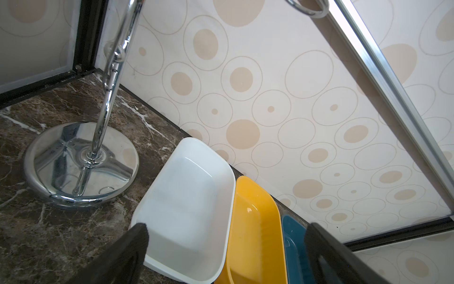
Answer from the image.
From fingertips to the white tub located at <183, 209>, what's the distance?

269 millimetres

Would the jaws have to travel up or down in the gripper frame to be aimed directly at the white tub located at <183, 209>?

down

